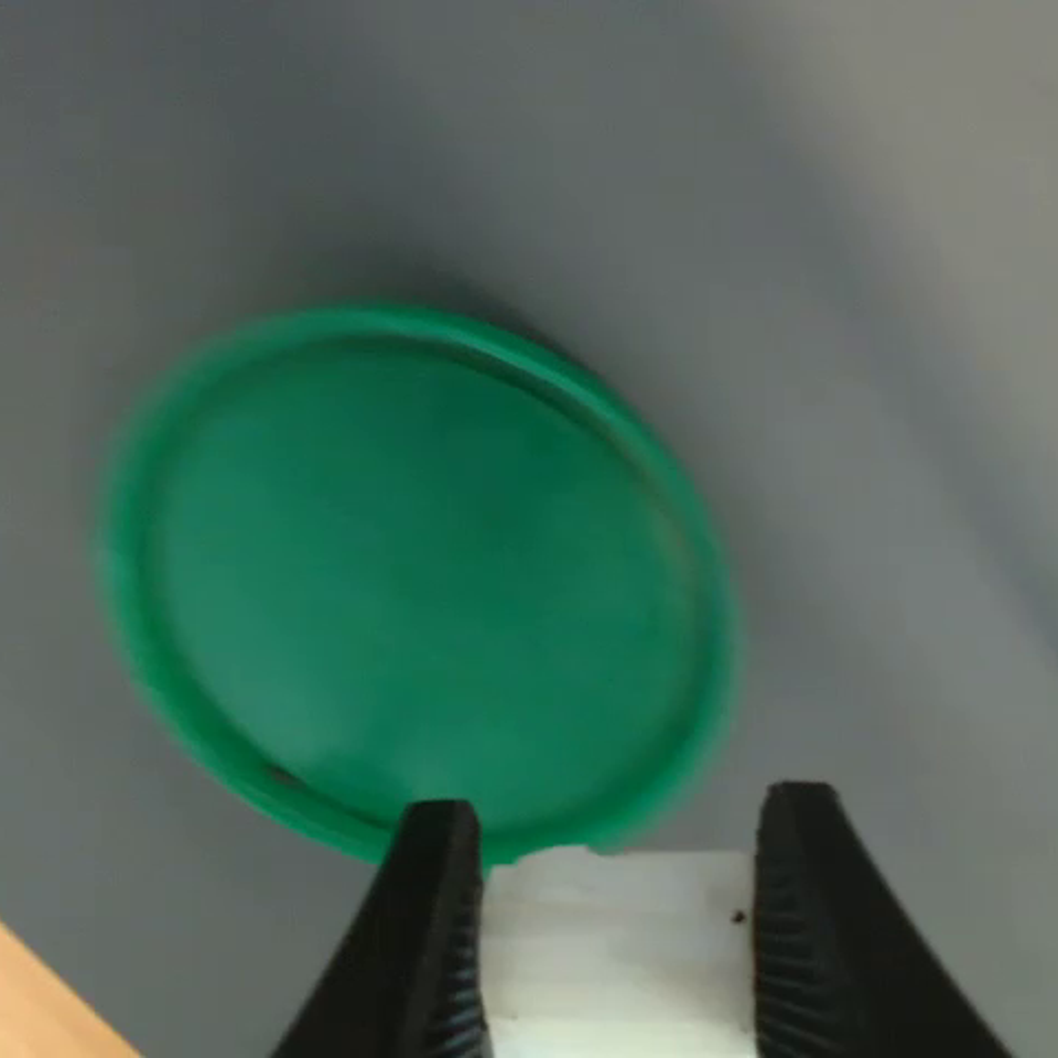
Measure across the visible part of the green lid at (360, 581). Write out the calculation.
Real span ≈ 9.1 cm
Edge pixels: (103, 573), (726, 594)
Span in the image = √((726 − 103)² + (594 − 573)²) = 623 px
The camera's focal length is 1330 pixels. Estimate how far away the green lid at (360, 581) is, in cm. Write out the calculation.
Depth = focal length × real span ÷ span in the image = 1330 × 9.1 ÷ 623 = 19.4 cm
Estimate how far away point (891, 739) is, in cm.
19.0
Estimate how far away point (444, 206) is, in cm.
16.6
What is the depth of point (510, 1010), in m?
0.11
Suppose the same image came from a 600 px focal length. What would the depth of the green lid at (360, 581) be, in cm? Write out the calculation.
Depth = focal length × real span ÷ span in the image = 600 × 9.1 ÷ 623 = 8.8 cm
